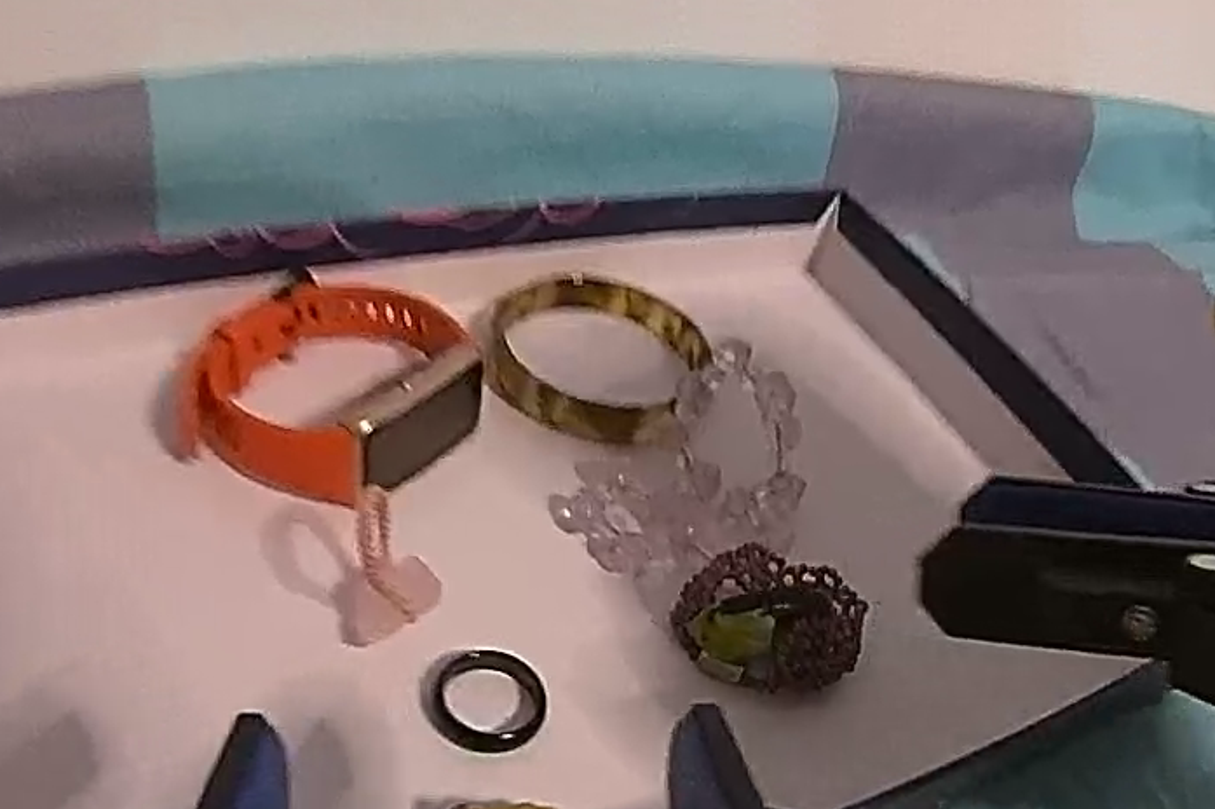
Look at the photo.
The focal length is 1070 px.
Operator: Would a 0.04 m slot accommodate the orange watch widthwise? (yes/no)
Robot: No
